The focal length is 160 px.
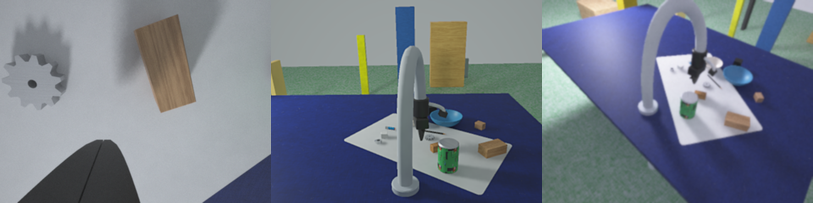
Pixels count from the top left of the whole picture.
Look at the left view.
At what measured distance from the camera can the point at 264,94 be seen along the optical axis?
15.3 centimetres

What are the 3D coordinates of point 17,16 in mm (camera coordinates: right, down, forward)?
(-88, -63, 120)

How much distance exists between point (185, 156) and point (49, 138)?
14.1 centimetres

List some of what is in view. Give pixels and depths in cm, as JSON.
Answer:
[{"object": "block", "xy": [166, 63], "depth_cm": 10.8}, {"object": "gear", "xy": [36, 73], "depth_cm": 12.4}]

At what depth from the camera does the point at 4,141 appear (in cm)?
15.8

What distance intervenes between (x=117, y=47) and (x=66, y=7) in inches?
1.81

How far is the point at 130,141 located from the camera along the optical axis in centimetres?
16.5

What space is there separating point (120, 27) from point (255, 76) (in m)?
0.127

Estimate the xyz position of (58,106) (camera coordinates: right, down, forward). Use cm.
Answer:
(-7.0, 0.5, 14.8)

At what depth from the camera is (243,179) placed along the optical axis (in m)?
0.193

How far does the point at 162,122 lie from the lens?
15.9 cm

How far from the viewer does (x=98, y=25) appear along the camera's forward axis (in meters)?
0.125

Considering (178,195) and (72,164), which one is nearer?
(72,164)

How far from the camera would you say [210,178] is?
0.189 metres

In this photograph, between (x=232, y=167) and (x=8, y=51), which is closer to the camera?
(x=8, y=51)

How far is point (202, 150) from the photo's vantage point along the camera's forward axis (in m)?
0.174

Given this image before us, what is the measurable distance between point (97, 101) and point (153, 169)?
3.86 inches

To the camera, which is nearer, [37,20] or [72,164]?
[72,164]
